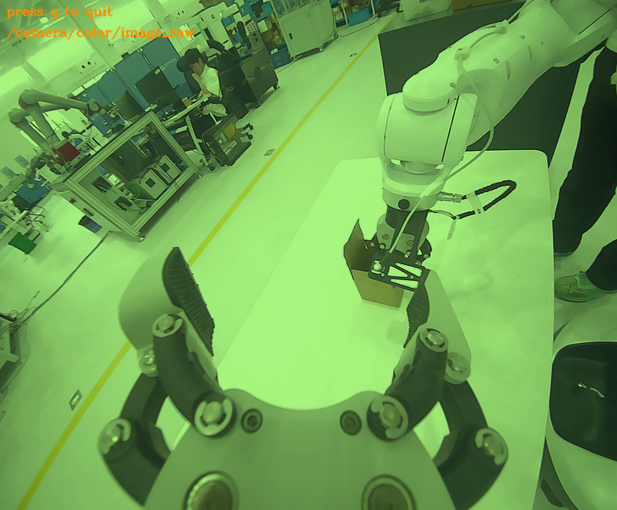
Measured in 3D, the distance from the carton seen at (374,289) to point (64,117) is 25.5 feet.
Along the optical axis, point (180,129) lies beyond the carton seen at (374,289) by 7.9 feet.
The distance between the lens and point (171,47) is 18.5 feet.
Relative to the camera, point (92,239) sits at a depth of 10.9 feet.
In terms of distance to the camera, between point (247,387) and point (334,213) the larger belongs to point (334,213).
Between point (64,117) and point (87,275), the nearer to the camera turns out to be point (87,275).
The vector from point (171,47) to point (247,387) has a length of 27.7 feet.
